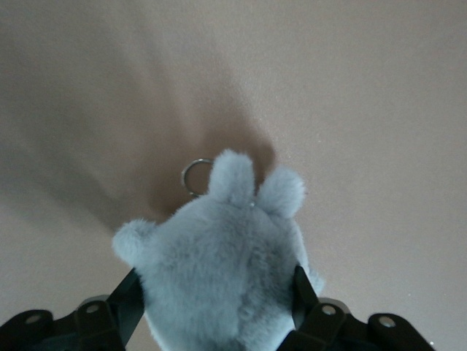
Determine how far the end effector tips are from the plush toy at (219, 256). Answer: ~1.8 in.
